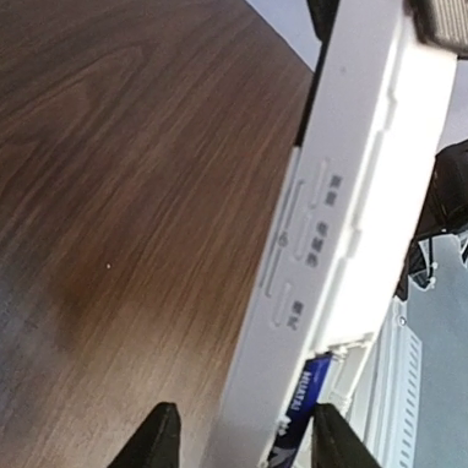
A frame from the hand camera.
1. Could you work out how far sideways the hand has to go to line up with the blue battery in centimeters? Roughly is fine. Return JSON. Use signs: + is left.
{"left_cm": -1}
